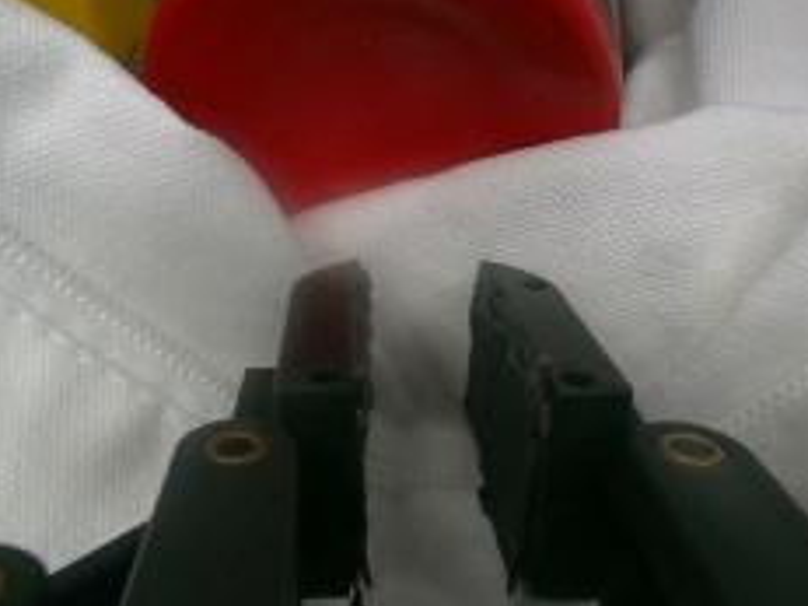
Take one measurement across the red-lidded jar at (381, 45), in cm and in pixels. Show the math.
Real size ≈ 6.1 cm
Endpoints: (148, 45), (617, 45)
Apparent size = 617 − 148 = 469 px
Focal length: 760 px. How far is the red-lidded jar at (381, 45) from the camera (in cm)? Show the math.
Depth = focal length × real size ÷ apparent size = 760 × 6.1 ÷ 469 = 9.9 cm
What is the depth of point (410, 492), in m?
0.110
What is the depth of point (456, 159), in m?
0.111
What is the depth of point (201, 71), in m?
0.104
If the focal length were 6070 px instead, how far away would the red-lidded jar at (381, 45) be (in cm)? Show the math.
Depth = focal length × real size ÷ apparent size = 6070 × 6.1 ÷ 469 = 78.9 cm
